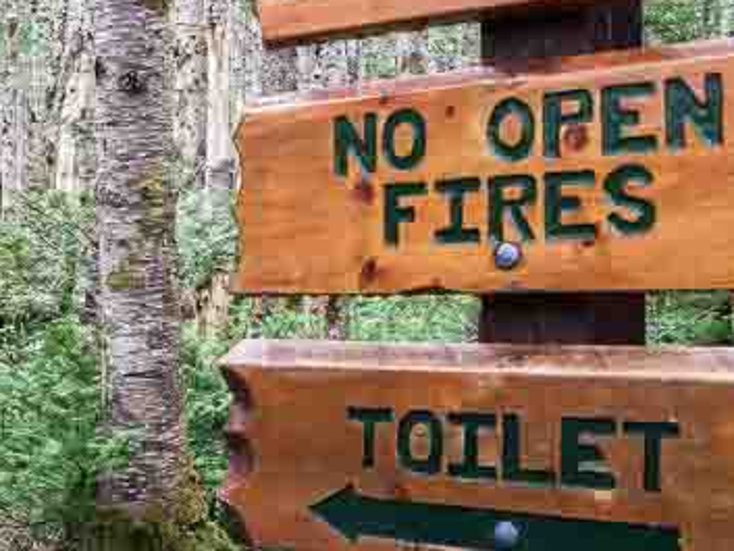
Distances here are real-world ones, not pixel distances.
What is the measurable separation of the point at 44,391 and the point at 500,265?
3.68 m

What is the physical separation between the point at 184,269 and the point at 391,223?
231 inches

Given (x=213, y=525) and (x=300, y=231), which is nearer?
(x=300, y=231)

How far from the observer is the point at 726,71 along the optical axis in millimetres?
2176

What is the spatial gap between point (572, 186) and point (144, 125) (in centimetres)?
283

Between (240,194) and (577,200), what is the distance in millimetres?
742

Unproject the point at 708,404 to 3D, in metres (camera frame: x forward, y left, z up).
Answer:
(2.19, -0.56, -0.21)

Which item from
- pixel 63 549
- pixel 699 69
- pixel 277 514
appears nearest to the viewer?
pixel 699 69

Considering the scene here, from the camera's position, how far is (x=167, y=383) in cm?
480

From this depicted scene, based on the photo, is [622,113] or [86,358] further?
[86,358]

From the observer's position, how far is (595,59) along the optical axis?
232cm

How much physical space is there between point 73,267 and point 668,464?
630 cm

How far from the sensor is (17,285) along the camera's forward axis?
8122mm

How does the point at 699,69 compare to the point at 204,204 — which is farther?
the point at 204,204

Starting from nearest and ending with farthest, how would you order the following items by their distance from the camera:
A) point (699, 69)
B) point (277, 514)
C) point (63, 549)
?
point (699, 69), point (277, 514), point (63, 549)

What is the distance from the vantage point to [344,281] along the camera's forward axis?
2.53m

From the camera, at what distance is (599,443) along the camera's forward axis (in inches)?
90.0

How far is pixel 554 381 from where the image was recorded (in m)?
2.32

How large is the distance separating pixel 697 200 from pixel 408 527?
83 centimetres

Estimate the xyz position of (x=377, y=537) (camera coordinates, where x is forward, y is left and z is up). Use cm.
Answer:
(251, -1, -51)

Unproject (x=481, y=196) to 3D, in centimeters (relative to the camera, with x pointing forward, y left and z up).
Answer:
(238, -21, 15)

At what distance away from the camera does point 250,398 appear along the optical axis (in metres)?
2.66

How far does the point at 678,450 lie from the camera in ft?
7.26
